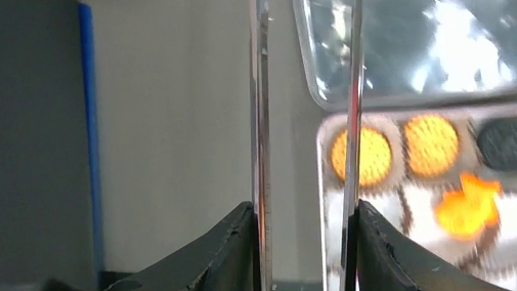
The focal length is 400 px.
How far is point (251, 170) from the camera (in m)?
0.35
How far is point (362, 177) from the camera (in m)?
0.32
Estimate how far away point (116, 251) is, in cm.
36.8
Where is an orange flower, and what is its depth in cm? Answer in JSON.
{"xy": [466, 209], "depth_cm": 30.2}
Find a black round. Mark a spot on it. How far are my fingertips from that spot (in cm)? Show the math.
Where the fingertips would meet: pixel (304, 211), depth ≈ 14.9 cm
Black round: pixel (507, 142), depth ≈ 30.9 cm
Forward = object depth - fingertip depth = 30.9 - 14.9 = 16.0 cm
Right of the fingertips ≈ 15.8 cm
Down from the fingertips ≈ -3.2 cm
Straight-line distance = sqrt(forward^2 + right^2 + down^2) = sqrt(16.0^2 + 15.8^2 + (-3.2)^2) = 22.7 cm
